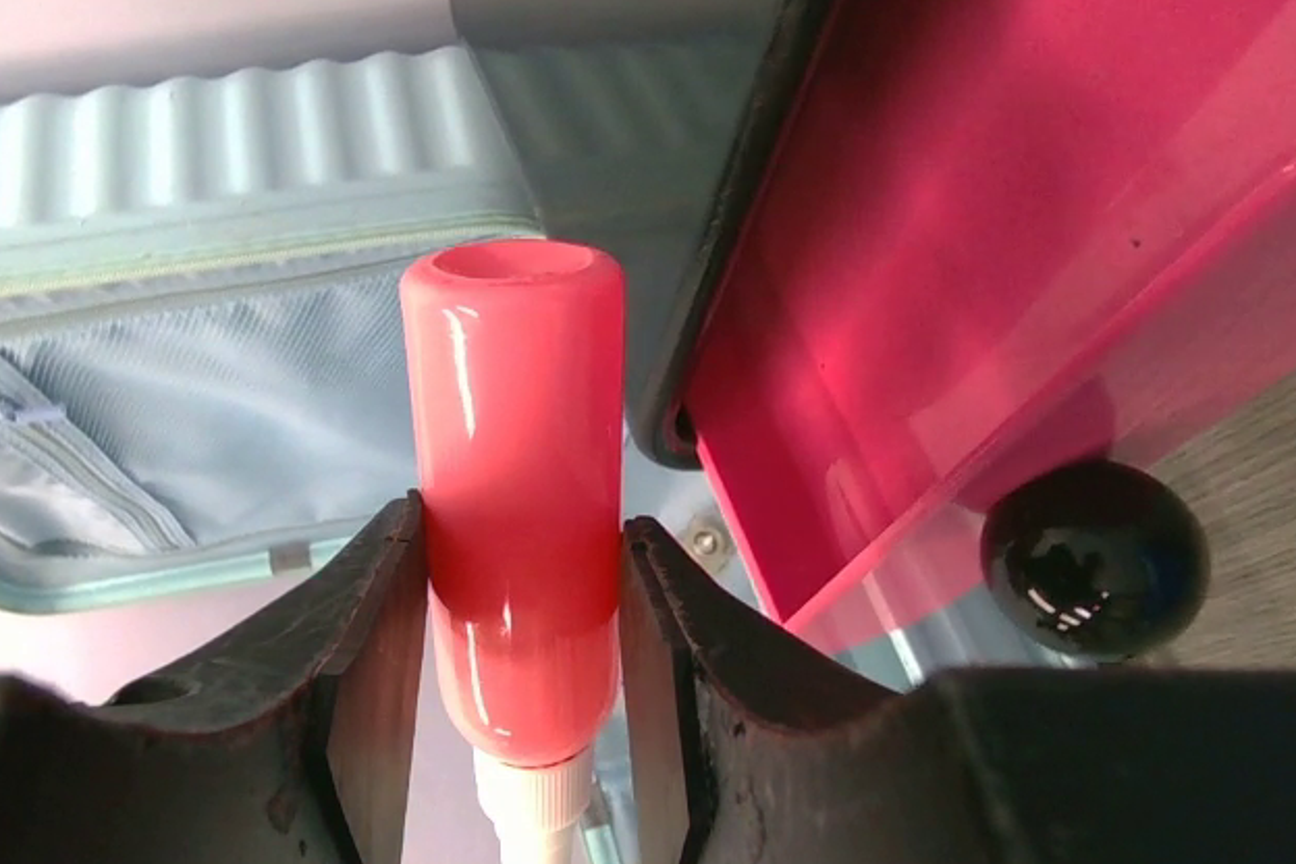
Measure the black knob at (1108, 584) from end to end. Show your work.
True span ≈ 2.9 cm
Edges: (1051, 471), (1142, 651)
Span in pixels = sqrt((1142 - 1051)^2 + (651 - 471)^2) = 202 px
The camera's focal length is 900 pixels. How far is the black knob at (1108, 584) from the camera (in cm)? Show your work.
Distance from the camera = focal length * true span / span in pixels = 900 * 2.9 / 202 = 12.9 cm
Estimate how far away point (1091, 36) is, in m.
0.15
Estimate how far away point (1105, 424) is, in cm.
13.5
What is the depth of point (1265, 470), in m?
0.26
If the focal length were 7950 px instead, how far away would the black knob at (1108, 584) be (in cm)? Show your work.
Distance from the camera = focal length * true span / span in pixels = 7950 * 2.9 / 202 = 114.1 cm
